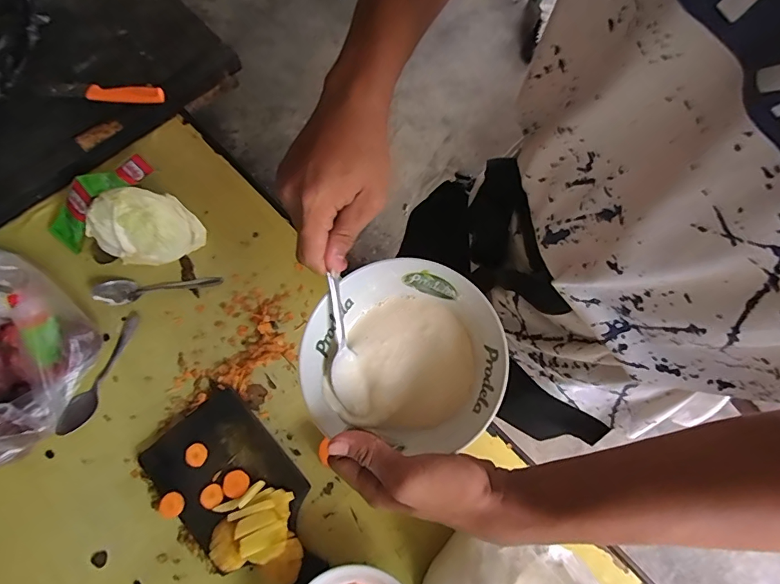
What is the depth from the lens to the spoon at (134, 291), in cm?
62.2
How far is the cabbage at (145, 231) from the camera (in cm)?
60.9
